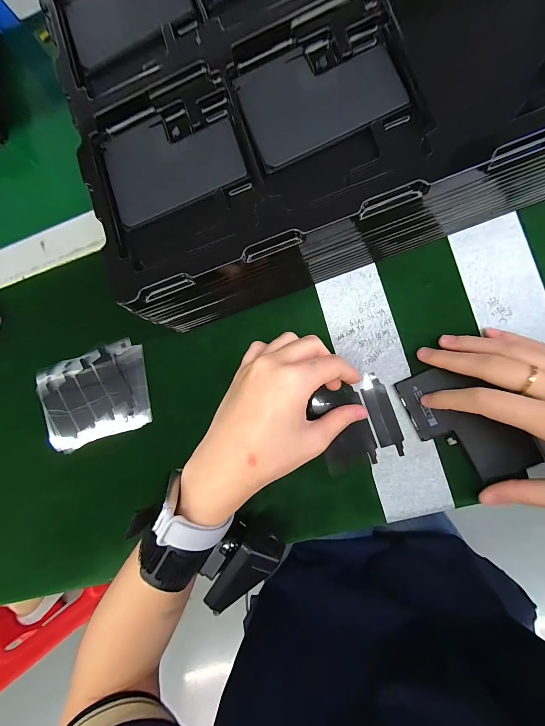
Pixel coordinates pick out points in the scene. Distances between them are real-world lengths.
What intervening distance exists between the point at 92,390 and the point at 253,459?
0.188 m

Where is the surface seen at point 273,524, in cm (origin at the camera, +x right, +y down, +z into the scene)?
(0.1, 13.6, 23.9)

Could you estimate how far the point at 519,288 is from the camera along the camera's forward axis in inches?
8.43

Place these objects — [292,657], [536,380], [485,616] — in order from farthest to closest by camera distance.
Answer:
1. [485,616]
2. [292,657]
3. [536,380]

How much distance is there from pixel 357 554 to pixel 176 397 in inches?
12.05

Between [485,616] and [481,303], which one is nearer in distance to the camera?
[481,303]

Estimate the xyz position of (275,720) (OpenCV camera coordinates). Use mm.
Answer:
(2, 274, 218)

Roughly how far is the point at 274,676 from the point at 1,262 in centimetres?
48.9

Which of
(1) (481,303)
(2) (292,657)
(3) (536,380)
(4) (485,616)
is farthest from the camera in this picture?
(4) (485,616)

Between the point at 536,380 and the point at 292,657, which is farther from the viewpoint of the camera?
the point at 292,657

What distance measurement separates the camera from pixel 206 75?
188mm

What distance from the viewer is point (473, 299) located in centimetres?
22.0

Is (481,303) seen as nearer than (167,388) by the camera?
Yes

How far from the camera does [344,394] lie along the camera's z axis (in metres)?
0.232

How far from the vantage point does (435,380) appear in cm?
21.4

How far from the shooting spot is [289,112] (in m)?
0.179

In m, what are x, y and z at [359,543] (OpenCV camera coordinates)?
(0.116, 0.241, 0.379)

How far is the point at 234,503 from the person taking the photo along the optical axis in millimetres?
182

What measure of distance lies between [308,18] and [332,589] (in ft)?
1.616

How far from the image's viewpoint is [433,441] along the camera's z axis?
0.219 metres

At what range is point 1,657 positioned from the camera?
2.172 feet

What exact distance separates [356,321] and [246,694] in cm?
31.0

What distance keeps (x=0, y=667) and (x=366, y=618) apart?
0.923m
